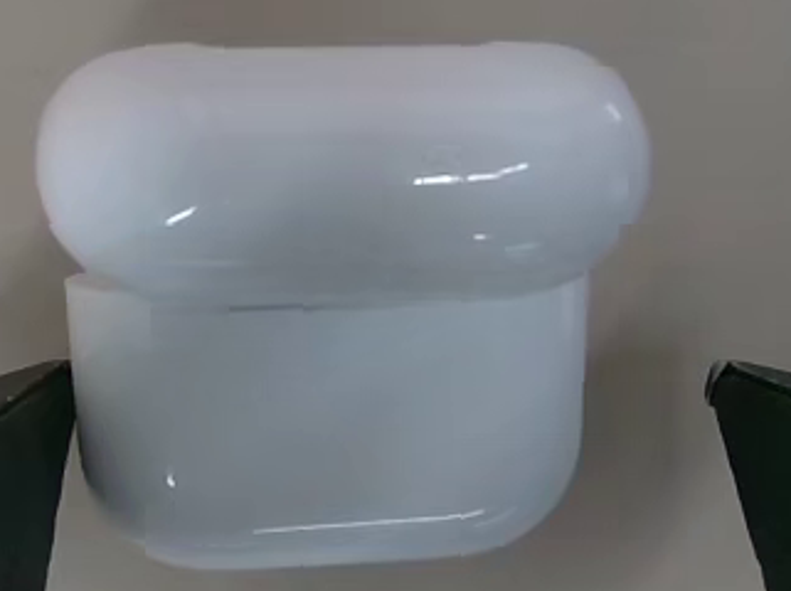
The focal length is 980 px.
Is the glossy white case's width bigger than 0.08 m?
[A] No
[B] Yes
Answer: [A] No
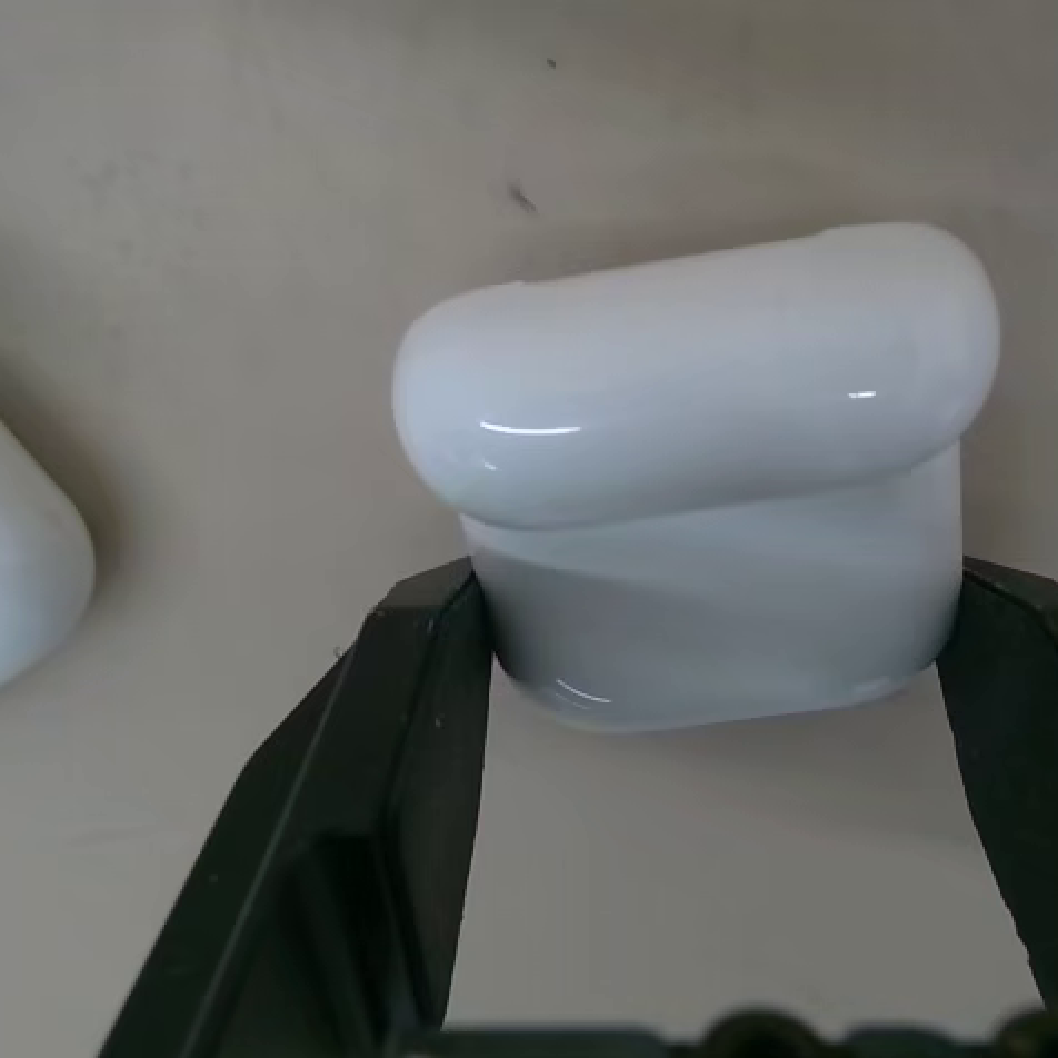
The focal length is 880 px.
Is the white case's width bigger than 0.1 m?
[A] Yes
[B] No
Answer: [B] No
